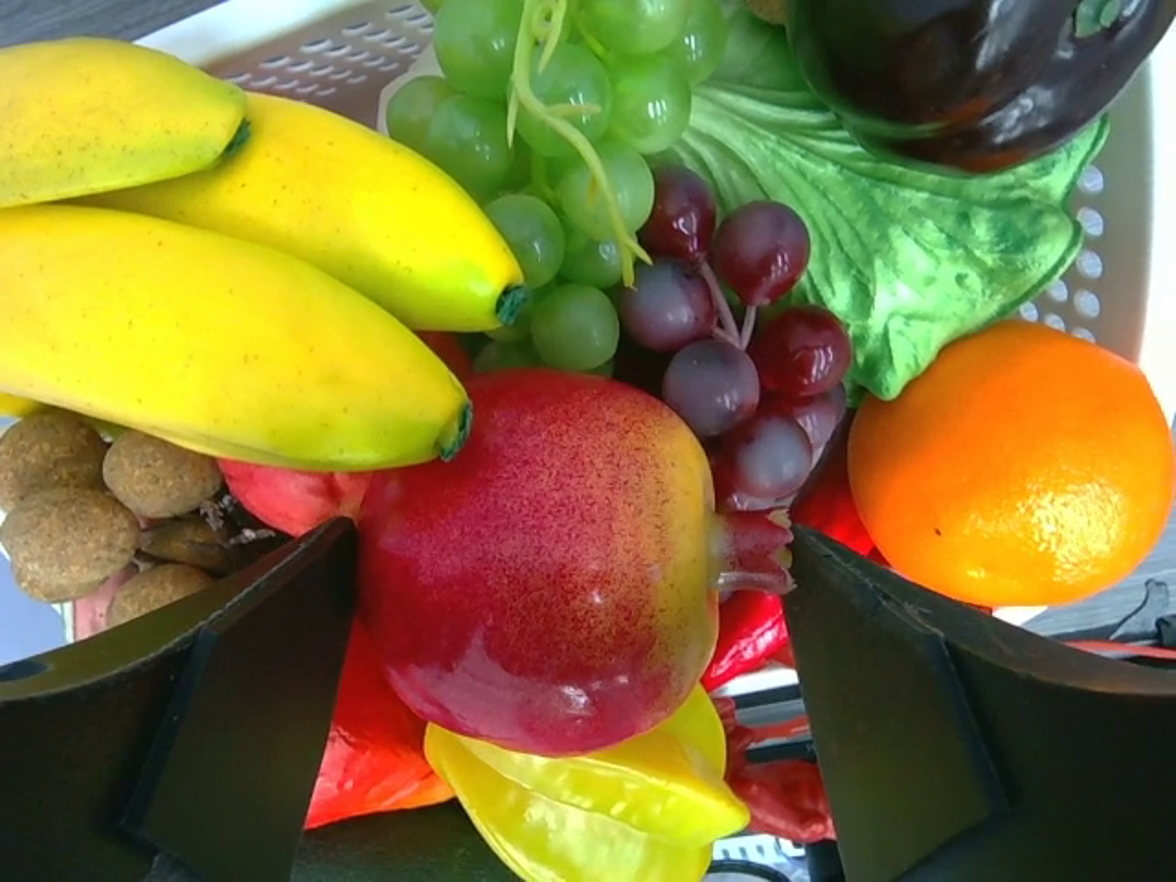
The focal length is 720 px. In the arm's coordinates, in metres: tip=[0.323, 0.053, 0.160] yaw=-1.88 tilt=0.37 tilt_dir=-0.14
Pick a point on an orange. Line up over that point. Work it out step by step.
Orange: pixel (1011, 482)
Spot straight below the gripper: (573, 533)
Offset right in the picture ~ 0.098 m
Offset up in the picture ~ 0.002 m
Picture right, in the arm's axes = (cos(yaw), sin(yaw)) = (cos(-1.88), sin(-1.88)) = (-0.304, -0.953)
Picture up, in the arm's axes = (-sin(yaw), cos(yaw)) = (0.953, -0.304)
Move = offset right * picture right + offset up * picture up = 0.098 * (-0.304, -0.953) + 0.002 * (0.953, -0.304) = (-0.028, -0.094) m
Target = tip + move = (0.323, 0.053) + (-0.028, -0.094) = (0.295, -0.041) m
Distance to move = sqrt((-0.028)**2 + (-0.094)**2) = 0.098 m
Lined up before the move (within 0.02 m)? 0.098 >= 0.02, so no
